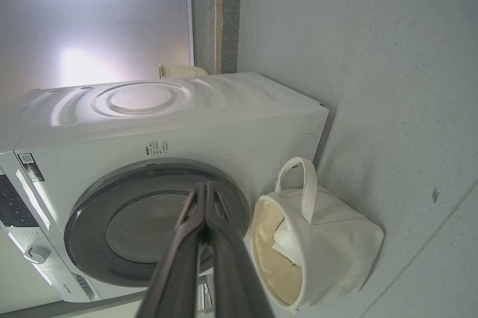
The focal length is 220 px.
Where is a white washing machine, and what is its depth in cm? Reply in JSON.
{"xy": [81, 166], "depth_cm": 44.8}
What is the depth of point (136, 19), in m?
1.129
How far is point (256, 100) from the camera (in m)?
0.625
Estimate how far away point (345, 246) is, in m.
0.471
